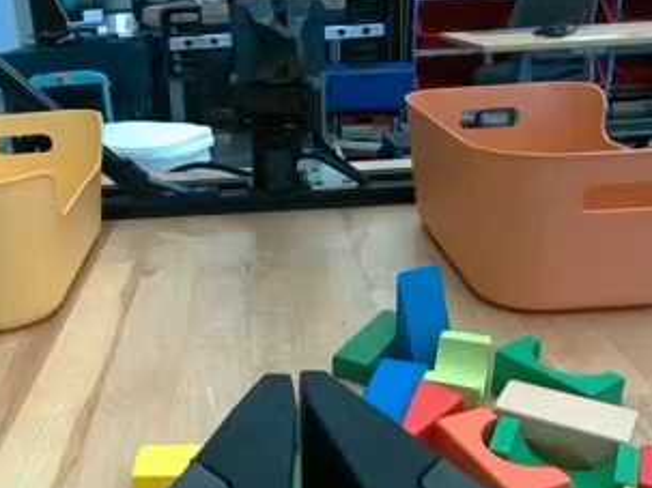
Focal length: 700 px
Is the spot at pixel column 175, row 327 nearer to the camera than the spot at pixel column 59, row 65, or the other way round?
the spot at pixel column 175, row 327

Which of these is closer to the viewer: the spot at pixel column 254, row 302 or the spot at pixel column 164, row 370?
The spot at pixel column 164, row 370, I think.

The spot at pixel column 586, row 409 or the spot at pixel column 196, row 252, farther from camera?
Probably the spot at pixel column 196, row 252.

depth of the spot at pixel column 119, row 338
The depth is 48.4 cm.

Estimate the real-world distance between the spot at pixel column 175, row 327 and the spot at pixel column 164, row 370.
That's roughly 6.3 cm.

